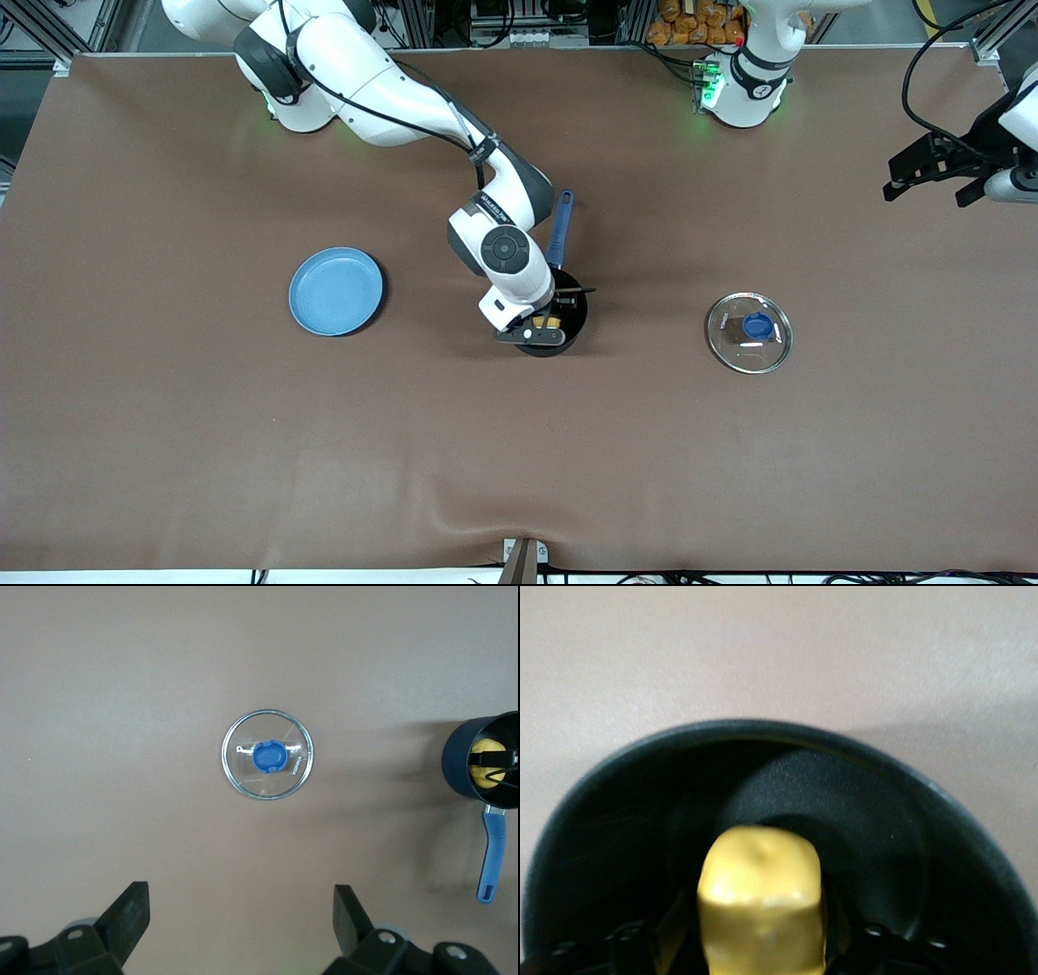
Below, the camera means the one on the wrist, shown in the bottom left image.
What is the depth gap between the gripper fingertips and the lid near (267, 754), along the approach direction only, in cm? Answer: 38.9 centimetres.
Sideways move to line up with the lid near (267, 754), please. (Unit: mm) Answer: Right by 20 millimetres.
